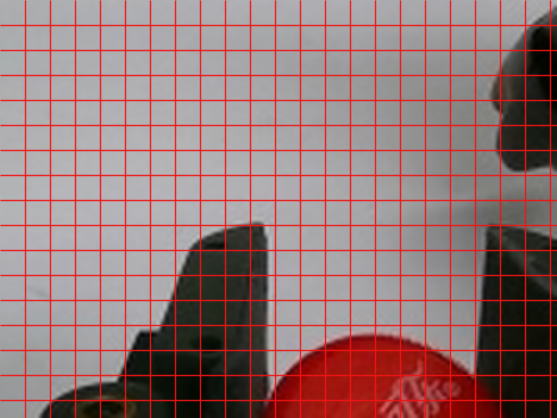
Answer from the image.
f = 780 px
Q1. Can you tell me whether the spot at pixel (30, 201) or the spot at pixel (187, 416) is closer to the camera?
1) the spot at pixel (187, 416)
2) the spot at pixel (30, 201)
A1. 1)

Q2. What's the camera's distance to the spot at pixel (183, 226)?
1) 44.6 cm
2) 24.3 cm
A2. 2)

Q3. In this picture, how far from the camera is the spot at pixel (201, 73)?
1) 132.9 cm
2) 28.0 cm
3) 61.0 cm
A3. 2)

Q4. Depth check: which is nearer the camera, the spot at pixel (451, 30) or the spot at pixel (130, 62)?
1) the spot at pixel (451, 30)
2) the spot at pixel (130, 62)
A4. 2)

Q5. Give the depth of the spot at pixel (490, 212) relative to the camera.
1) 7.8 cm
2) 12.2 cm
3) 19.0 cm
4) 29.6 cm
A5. 4)

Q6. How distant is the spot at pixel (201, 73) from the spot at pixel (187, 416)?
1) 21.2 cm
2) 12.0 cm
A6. 1)

